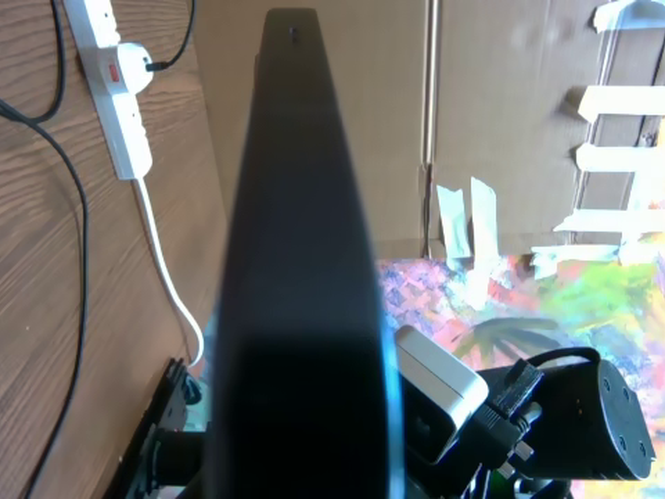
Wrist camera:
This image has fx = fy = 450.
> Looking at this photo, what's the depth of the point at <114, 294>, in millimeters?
About 509 millimeters from the camera.
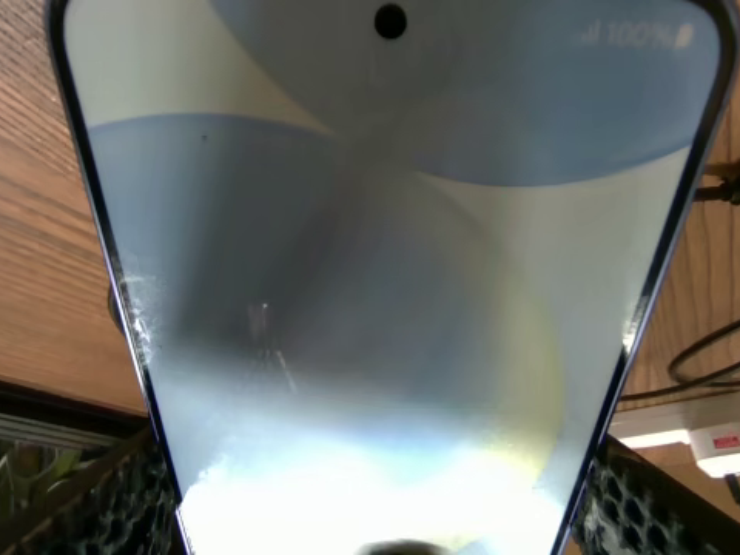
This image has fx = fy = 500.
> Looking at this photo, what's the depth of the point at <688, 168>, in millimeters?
About 62 millimeters from the camera.
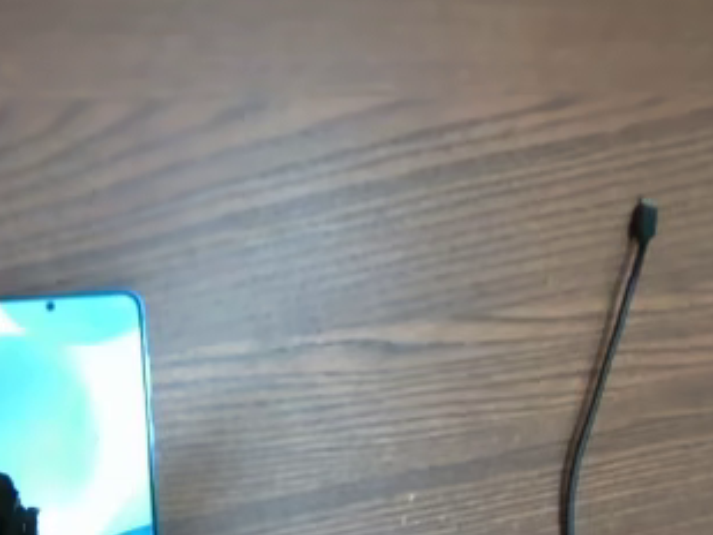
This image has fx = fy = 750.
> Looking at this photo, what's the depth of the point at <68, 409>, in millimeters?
About 322 millimeters from the camera.
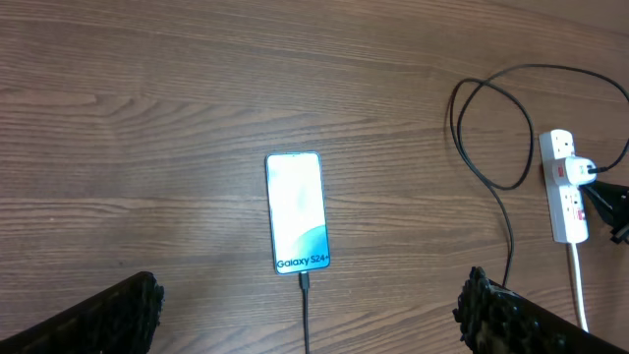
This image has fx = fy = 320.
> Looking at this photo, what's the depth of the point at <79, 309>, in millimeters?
About 69 millimeters from the camera.
